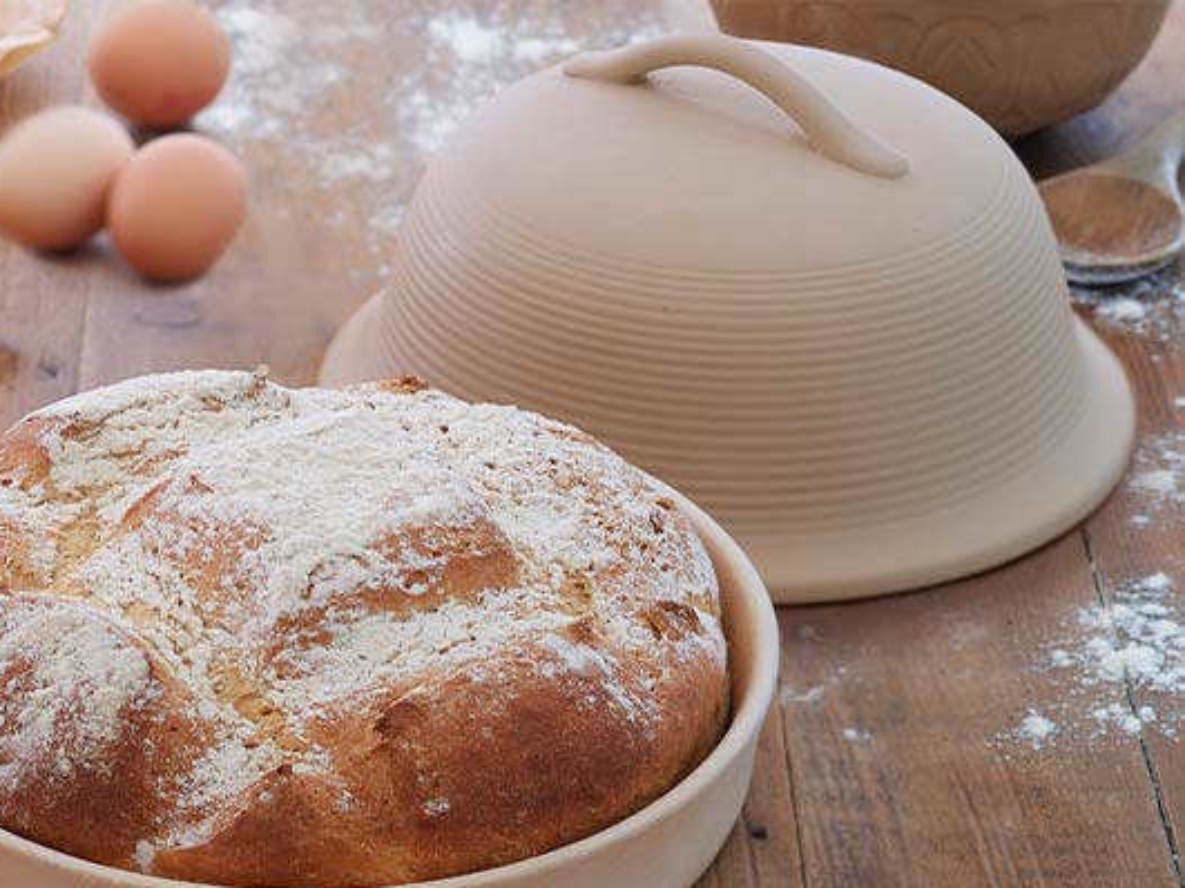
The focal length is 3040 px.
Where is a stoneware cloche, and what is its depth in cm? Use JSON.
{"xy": [764, 304], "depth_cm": 104.8}
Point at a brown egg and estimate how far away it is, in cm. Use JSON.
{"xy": [52, 177], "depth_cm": 125.3}
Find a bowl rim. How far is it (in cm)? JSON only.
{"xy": [507, 873], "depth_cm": 78.4}
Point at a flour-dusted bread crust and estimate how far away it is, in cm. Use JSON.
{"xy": [293, 634], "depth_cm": 81.5}
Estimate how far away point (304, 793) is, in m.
0.789
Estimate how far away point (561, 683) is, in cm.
81.2
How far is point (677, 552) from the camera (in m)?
0.882
